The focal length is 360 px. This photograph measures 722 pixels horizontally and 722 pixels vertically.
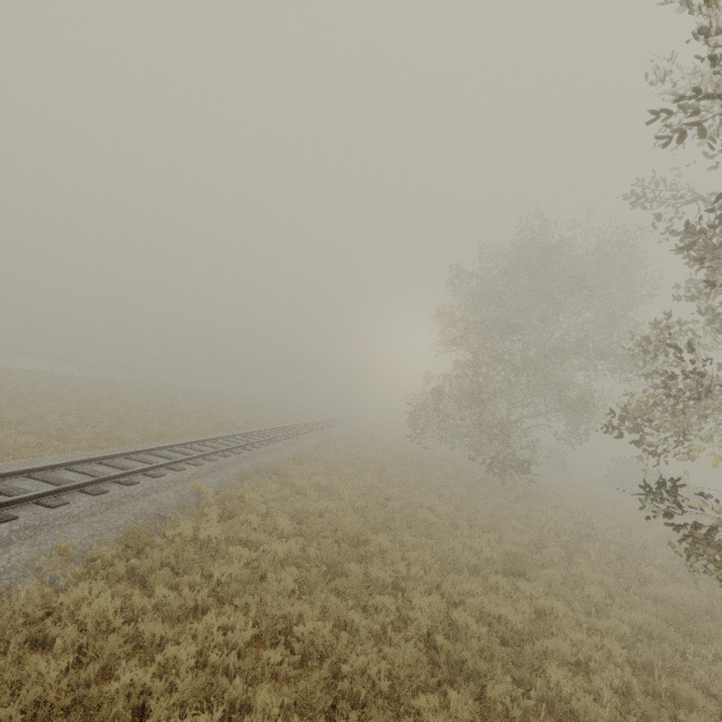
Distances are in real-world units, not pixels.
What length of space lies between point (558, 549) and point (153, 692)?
11.9 m

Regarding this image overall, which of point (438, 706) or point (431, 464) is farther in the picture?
point (431, 464)

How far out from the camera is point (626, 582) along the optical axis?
11.1 metres

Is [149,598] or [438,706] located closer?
[438,706]

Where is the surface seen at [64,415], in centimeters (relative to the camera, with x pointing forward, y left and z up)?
(1838, 1507, -278)

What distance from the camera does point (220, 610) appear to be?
6332 millimetres

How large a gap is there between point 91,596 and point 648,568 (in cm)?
1527

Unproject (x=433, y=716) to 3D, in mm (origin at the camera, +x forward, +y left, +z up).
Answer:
(4660, -939, -4595)

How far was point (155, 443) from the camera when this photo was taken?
1566cm

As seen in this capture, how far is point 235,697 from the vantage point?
15.0 feet

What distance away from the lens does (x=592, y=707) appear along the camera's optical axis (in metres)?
5.34

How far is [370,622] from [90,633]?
4362 millimetres

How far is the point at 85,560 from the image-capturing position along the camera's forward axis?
261 inches

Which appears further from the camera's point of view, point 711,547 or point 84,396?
point 84,396

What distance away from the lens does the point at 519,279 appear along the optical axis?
20938 millimetres

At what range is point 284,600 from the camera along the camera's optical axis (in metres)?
6.65

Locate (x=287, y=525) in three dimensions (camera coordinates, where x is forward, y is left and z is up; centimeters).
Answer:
(971, 199, -442)

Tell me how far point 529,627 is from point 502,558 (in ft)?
12.8

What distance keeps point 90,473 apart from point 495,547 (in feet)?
40.2

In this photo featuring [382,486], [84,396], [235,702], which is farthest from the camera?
[84,396]

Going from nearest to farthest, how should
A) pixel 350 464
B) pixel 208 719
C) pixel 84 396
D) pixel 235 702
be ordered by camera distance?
pixel 208 719, pixel 235 702, pixel 350 464, pixel 84 396

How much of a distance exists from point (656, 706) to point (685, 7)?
9.59m
